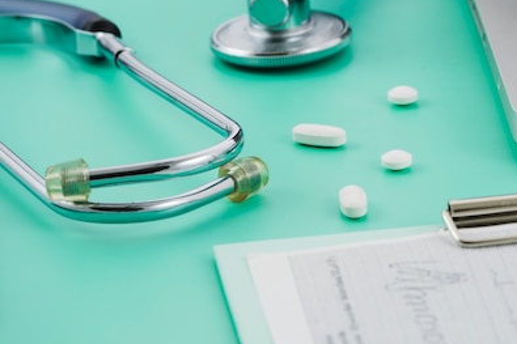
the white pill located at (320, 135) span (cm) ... 1.9
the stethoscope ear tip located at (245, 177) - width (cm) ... 1.3
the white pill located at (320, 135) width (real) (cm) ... 0.8
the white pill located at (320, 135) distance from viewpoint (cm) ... 67.2
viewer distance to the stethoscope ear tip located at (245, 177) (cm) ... 63.4
